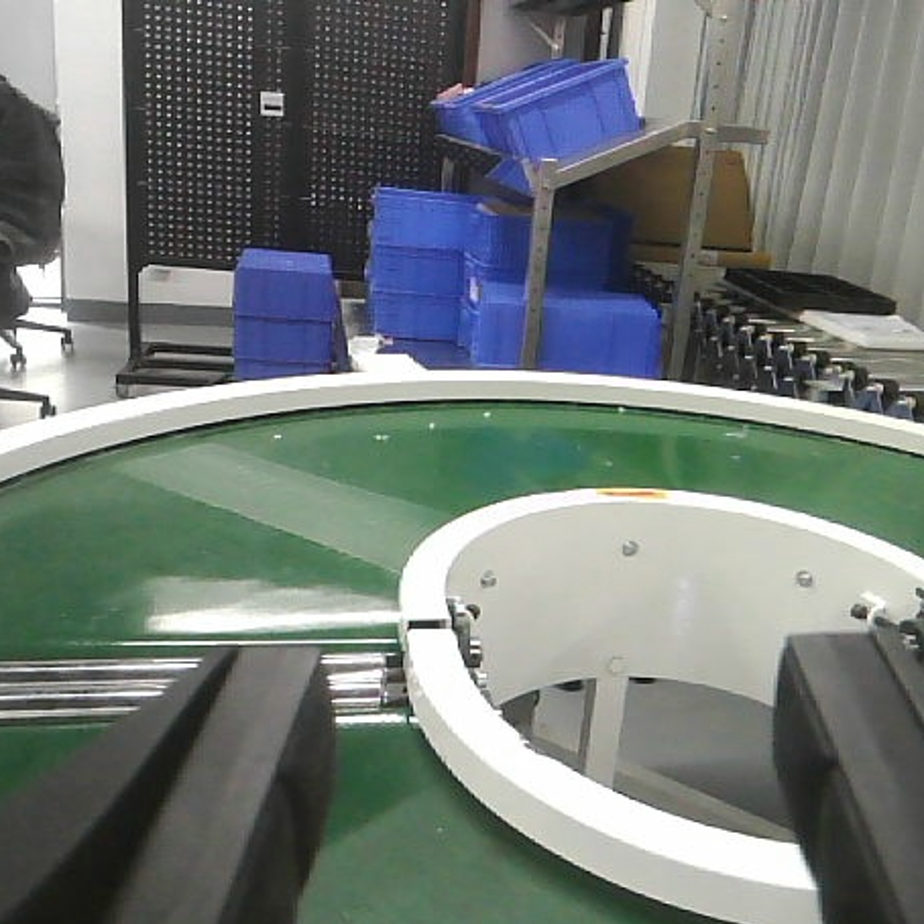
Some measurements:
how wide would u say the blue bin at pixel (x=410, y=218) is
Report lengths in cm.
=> roughly 18.6 centimeters
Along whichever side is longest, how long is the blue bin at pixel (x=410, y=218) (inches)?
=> roughly 12.4 inches
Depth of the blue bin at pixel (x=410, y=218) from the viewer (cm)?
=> roughly 346.8 centimeters
